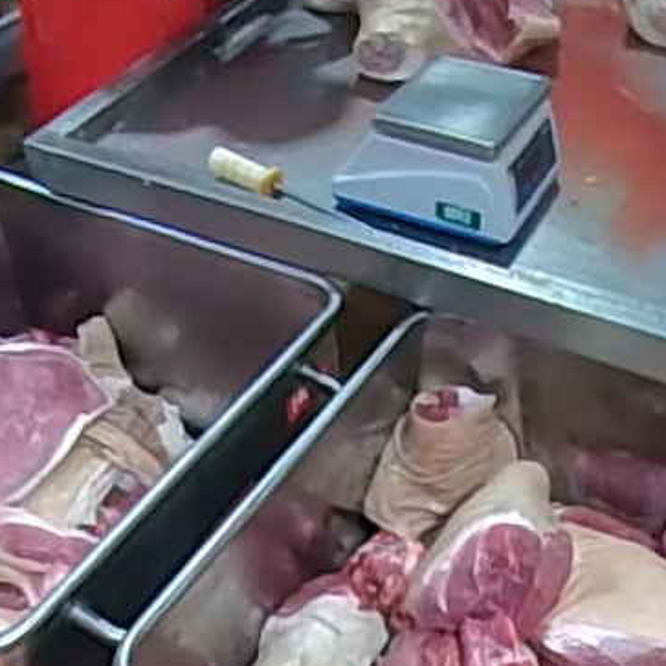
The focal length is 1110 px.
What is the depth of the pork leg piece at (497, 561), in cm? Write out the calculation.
Endpoints: (524, 460), (524, 639)
Actual size ≈ 19.8 cm
Size in pixels = 639 − 460 = 179 px
Depth = focal length × actual size / size in pixels = 1110 × 19.8 / 179 = 122.8 cm
